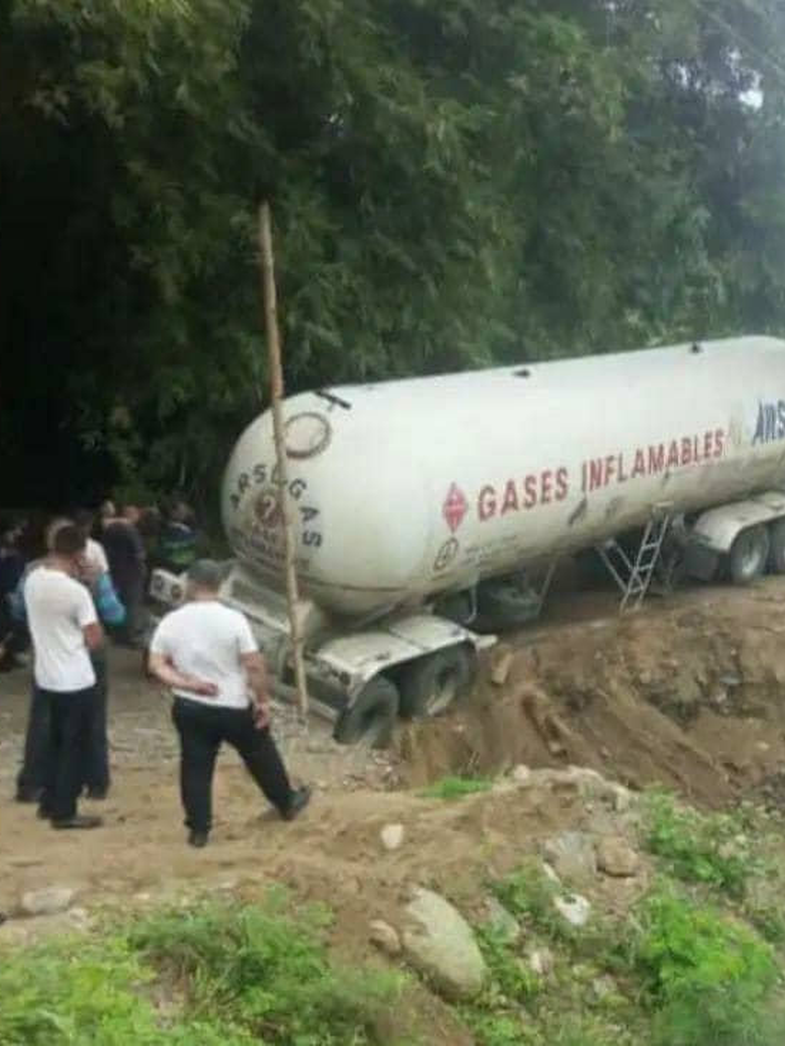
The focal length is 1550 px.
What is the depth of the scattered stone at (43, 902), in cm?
705.5
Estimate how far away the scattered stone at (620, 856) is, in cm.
889.1
